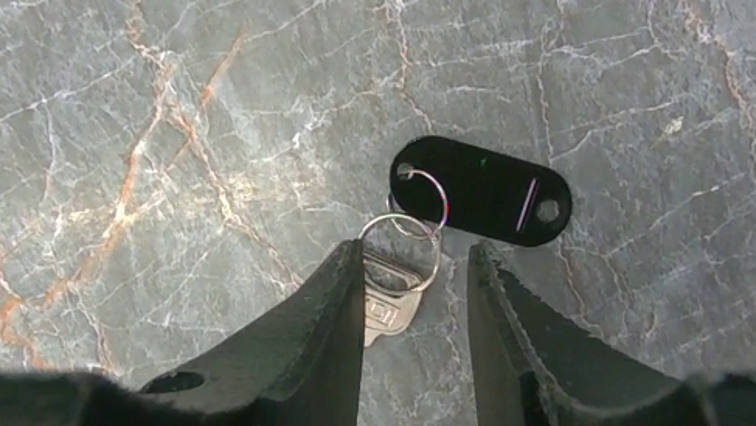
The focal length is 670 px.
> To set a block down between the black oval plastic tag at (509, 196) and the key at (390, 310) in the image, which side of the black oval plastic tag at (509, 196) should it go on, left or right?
left
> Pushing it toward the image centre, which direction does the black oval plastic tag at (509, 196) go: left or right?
left
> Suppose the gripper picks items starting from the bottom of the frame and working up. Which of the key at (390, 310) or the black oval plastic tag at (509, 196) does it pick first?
the key
